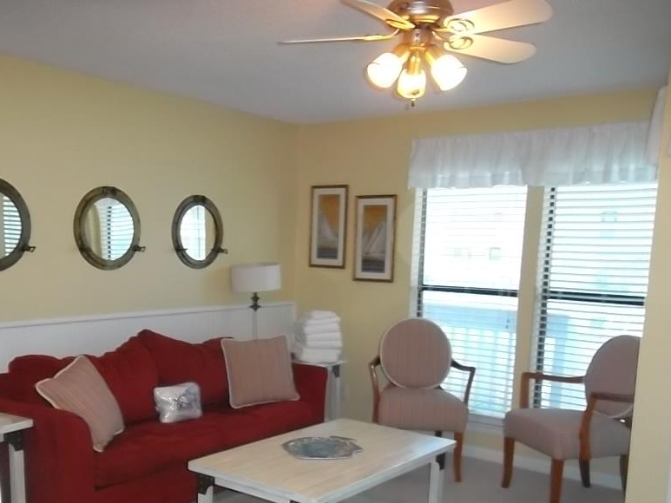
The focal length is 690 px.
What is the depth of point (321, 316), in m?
4.846
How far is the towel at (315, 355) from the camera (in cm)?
491.2
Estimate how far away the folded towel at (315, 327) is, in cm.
488.5
